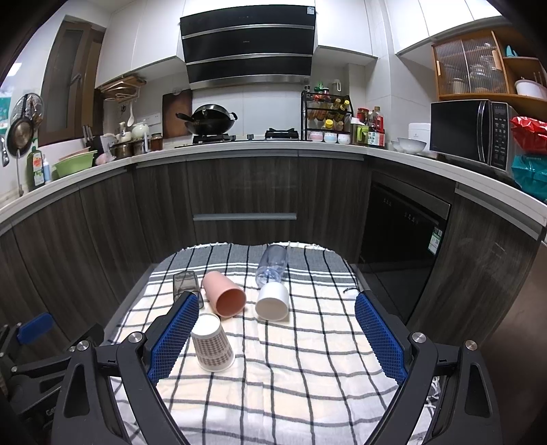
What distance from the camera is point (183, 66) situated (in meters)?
1.103

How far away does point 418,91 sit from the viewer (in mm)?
845

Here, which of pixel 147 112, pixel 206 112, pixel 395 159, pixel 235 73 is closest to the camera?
pixel 395 159

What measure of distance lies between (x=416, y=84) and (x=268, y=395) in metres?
1.575

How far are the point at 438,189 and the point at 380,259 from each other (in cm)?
51.6

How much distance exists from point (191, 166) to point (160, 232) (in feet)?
1.571

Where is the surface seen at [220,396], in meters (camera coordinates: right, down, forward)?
(-0.089, 0.256, 0.254)

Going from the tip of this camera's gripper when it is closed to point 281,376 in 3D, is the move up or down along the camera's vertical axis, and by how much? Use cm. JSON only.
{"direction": "down", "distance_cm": 20.0}

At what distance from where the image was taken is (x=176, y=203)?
1.108 meters

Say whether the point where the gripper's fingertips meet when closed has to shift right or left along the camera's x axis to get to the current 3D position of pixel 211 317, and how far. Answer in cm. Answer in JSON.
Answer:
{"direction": "left", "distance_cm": 10.5}

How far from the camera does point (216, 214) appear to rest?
3.748ft

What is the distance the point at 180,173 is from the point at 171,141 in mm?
667

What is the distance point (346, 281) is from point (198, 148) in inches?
36.32

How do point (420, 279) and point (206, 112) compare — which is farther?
point (206, 112)

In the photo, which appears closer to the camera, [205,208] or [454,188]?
[454,188]

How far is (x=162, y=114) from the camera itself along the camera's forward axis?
132.9 centimetres

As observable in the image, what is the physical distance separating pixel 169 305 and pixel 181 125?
1.489 m

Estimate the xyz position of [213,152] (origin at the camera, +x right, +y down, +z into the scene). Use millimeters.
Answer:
(-327, -426, 992)

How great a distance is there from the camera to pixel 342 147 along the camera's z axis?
38.03 inches

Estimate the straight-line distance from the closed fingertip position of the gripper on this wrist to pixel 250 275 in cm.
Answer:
45.1

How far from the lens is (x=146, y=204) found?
110.0 centimetres

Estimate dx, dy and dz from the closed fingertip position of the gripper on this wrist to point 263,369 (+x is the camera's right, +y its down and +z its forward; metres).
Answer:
(-0.024, 0.193, 0.181)

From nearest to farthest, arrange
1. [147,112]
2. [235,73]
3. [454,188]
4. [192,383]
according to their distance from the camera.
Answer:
[192,383]
[454,188]
[235,73]
[147,112]

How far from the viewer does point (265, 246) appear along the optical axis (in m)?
0.713

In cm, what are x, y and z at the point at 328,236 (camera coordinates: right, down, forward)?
(30.1, 0.3, 120.6)

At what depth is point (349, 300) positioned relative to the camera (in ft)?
1.538
